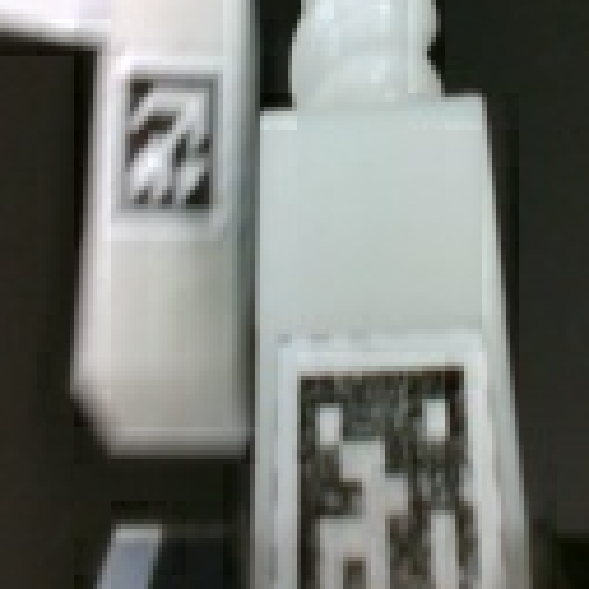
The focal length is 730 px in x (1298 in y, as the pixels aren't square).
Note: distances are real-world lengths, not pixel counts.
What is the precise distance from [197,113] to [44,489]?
5.5 cm

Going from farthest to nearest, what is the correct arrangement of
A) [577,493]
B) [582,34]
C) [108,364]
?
[582,34] > [577,493] > [108,364]

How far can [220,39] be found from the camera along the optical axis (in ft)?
0.474

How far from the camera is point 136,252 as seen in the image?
135 mm

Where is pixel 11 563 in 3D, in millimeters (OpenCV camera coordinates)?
(-56, 30, 153)

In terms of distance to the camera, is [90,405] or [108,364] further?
[90,405]

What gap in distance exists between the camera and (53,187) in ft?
0.565

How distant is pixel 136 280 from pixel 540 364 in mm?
88

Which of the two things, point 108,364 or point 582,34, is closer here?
point 108,364

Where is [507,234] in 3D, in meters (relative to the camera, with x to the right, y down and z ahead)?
(0.050, -0.008, 0.168)

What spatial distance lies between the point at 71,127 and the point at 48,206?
1.2cm

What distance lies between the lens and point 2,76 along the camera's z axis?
18.0 centimetres

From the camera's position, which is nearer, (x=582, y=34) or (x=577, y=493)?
(x=577, y=493)

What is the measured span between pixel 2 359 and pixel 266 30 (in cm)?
7.4

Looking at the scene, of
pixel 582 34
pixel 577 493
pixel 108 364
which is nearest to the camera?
pixel 108 364

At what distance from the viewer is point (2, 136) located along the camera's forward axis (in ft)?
0.577

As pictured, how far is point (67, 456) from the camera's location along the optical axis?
0.517 ft

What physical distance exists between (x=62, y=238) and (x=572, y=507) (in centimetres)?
11.7

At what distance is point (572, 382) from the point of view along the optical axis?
160 mm

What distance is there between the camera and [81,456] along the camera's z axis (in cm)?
15.7

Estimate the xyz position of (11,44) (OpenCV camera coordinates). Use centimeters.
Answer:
(-6.9, -3.4, 18.1)

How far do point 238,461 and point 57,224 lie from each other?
0.173 feet

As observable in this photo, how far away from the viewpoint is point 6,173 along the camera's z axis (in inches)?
6.84
